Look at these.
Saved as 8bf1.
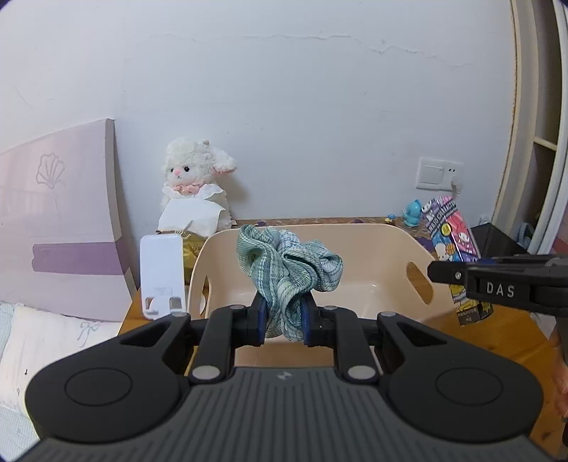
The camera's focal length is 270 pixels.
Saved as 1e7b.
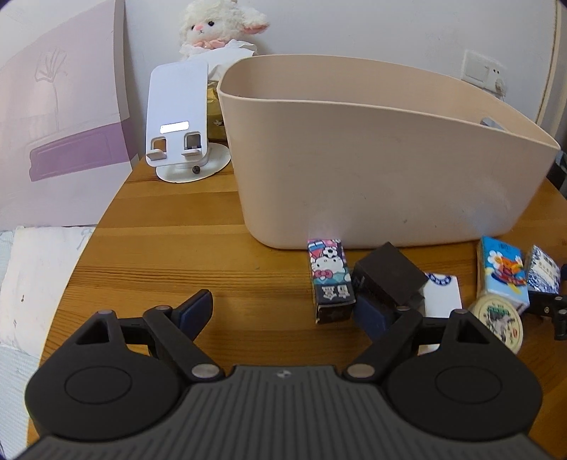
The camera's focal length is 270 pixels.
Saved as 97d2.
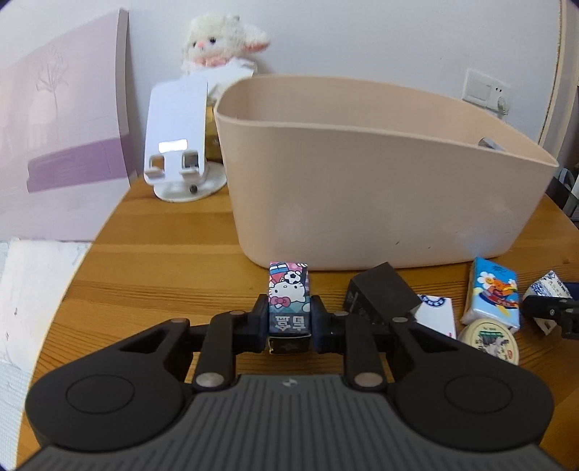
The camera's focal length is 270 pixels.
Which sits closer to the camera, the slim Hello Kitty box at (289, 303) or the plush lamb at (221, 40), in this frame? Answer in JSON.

{"result": "slim Hello Kitty box"}

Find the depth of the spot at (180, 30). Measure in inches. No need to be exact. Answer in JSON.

{"result_in": 16}

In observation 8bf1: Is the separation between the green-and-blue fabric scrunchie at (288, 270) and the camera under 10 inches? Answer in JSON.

{"result": true}

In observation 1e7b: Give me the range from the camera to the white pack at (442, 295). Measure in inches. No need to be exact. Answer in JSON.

{"result_in": 6}

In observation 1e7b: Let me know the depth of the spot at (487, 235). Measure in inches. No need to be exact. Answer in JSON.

{"result_in": 8}

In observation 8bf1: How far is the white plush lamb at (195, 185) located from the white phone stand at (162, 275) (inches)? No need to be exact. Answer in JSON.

{"result_in": 9}

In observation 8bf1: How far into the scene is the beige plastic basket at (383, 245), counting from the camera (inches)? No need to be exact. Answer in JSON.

{"result_in": 16}

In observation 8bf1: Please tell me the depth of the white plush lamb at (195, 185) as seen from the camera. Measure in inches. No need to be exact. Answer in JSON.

{"result_in": 20}

